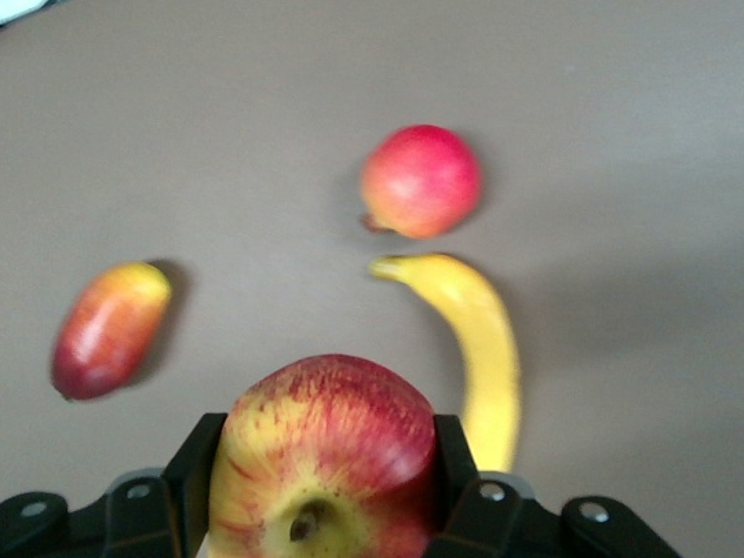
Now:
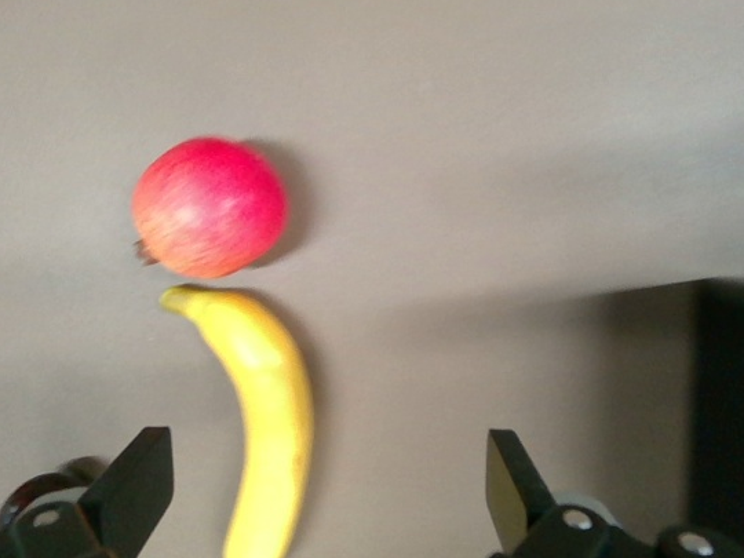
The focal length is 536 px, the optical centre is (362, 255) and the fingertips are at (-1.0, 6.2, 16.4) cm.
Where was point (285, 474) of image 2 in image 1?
[507, 392]
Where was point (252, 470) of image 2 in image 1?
[478, 393]
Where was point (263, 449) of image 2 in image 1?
[484, 374]
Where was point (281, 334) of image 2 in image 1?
[483, 281]
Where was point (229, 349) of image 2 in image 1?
[442, 296]
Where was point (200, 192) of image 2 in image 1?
[425, 161]
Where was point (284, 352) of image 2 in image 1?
[489, 294]
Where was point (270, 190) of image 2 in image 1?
[469, 160]
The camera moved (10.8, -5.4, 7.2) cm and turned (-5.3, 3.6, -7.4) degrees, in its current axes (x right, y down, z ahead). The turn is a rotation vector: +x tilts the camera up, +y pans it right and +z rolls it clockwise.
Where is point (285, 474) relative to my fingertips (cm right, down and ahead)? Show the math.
Match in image 1: (507, 392)
Lens distortion: small
Corrected for the turn = (507, 392) rotated by (5.3, -3.6, 7.4) degrees = (454, 354)
Disparity in x = 454 - 285 = 169 px
Pixels from centre = 454 - 362 = 92 px
Depth = (focal length * move right - pixels from centre * move ahead) / disparity = (536 * 10.8 - 92 * 7.2) / 169 = (5788.8 - 662.4) / 169 = 5126.4 / 169 = 30.3 cm
Right of the camera = (x - centre x) * depth / focal length = (285 - 362) * 30.3 / 536 = -4.4 cm
Down from the camera = (y - centre y) * depth / focal length = (474 - 255) * 30.3 / 536 = 12.4 cm
Offset = (right, down, depth) - fingertips = (-4.4, 12.4, 30.3) - (-1.0, 6.2, 16.4) = (-3.4, 6.2, 13.9) cm
Would the fingertips close on that exact spot? no
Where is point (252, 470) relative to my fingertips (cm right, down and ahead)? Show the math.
Match in image 1: (478, 393)
Lens distortion: small
Corrected for the turn = (478, 393) rotated by (5.3, -3.6, 7.4) degrees = (426, 351)
Disparity in x = 426 - 252 = 174 px
Pixels from centre = 426 - 362 = 64 px
Depth = (focal length * move right - pixels from centre * move ahead) / disparity = (536 * 10.8 - 64 * 7.2) / 174 = (5788.8 - 460.8) / 174 = 5328 / 174 = 30.6 cm
Right of the camera = (x - centre x) * depth / focal length = (252 - 362) * 30.6 / 536 = -6.3 cm
Down from the camera = (y - centre y) * depth / focal length = (470 - 255) * 30.6 / 536 = 12.3 cm
Offset = (right, down, depth) - fingertips = (-6.3, 12.3, 30.6) - (-1.0, 6.2, 16.4) = (-5.3, 6.1, 14.2) cm
Would the fingertips close on that exact spot? no
